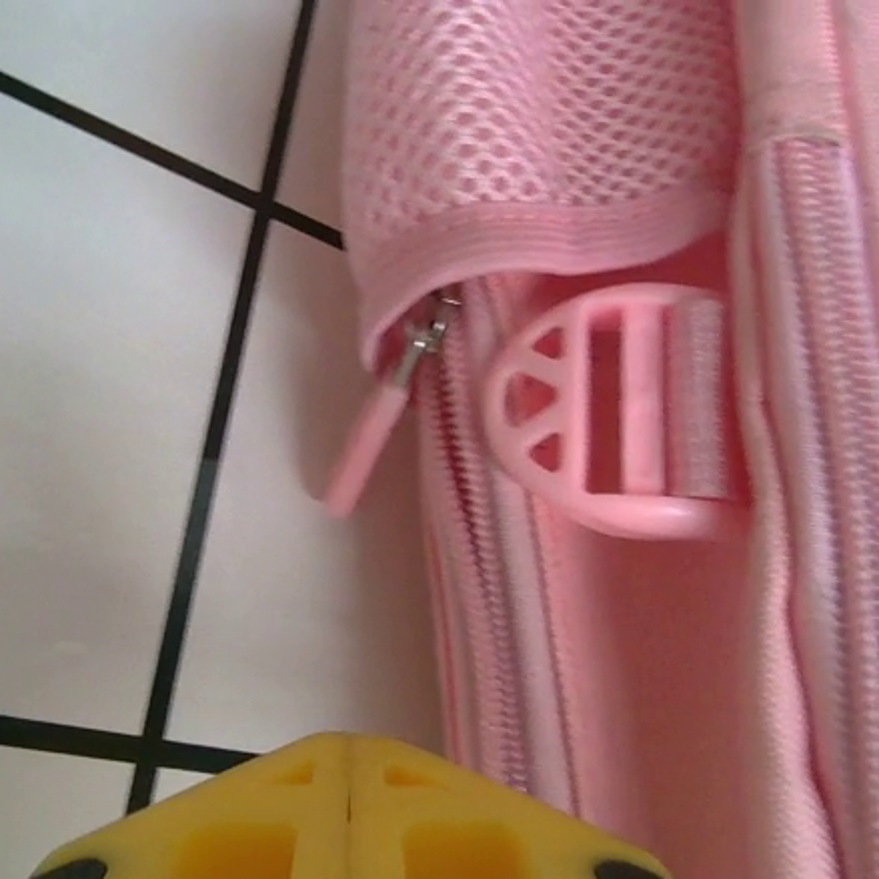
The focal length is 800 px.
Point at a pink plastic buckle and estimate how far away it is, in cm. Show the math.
Location: (545, 415)
Edges: (579, 298), (622, 536)
Apparent size = √((622 − 579)² + (536 − 298)²) = 242 px
Real size ≈ 3.3 cm
Depth = focal length × real size ÷ apparent size = 800 × 3.3 ÷ 242 = 10.9 cm
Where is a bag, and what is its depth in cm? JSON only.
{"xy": [665, 239], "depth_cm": 11.3}
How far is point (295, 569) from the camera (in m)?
0.14
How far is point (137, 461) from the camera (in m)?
0.13
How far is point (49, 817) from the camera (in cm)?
11.1
